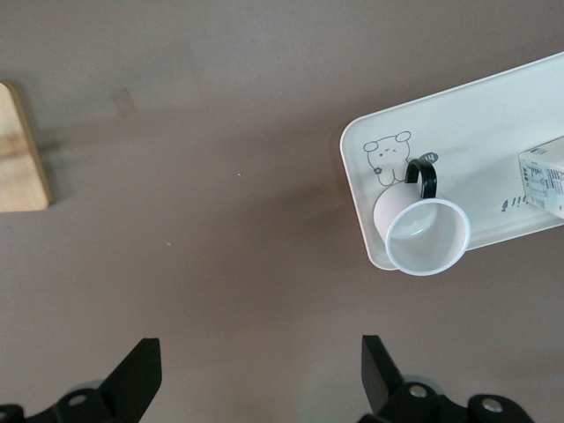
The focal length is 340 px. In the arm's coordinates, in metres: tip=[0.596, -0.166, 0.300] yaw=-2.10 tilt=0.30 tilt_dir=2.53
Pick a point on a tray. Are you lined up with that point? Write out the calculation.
Tray: at (472, 128)
Spot straight below the gripper: (281, 175)
Offset right in the image: about 0.234 m
Offset up in the image: about 0.058 m
Image right, in the arm's axes = (cos(yaw), sin(yaw)) = (cos(-2.10), sin(-2.10)) = (-0.505, -0.863)
Image up, in the arm's axes = (-sin(yaw), cos(yaw)) = (0.863, -0.505)
Move = offset right * image right + offset up * image up = 0.234 * (-0.505, -0.863) + 0.058 * (0.863, -0.505) = (-0.068, -0.231) m
Target = tip + move = (0.596, -0.166) + (-0.068, -0.231) = (0.528, -0.397) m
Distance to move = sqrt((-0.068)^2 + (-0.231)^2) = 0.241 m
Lined up (within 0.02 m)? 0.241 >= 0.02, so no
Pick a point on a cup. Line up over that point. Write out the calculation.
Cup: at (424, 229)
Spot straight below the gripper: (281, 175)
Offset right in the image: about 0.193 m
Offset up in the image: about -0.078 m
Image right, in the arm's axes = (cos(yaw), sin(yaw)) = (cos(-2.10), sin(-2.10)) = (-0.505, -0.863)
Image up, in the arm's axes = (-sin(yaw), cos(yaw)) = (0.863, -0.505)
Move = offset right * image right + offset up * image up = 0.193 * (-0.505, -0.863) + (-0.078) * (0.863, -0.505) = (-0.165, -0.127) m
Target = tip + move = (0.596, -0.166) + (-0.165, -0.127) = (0.431, -0.293) m
Distance to move = sqrt((-0.165)^2 + (-0.127)^2) = 0.208 m
Lined up to begin with (within 0.02 m)? 0.208 >= 0.02, so no
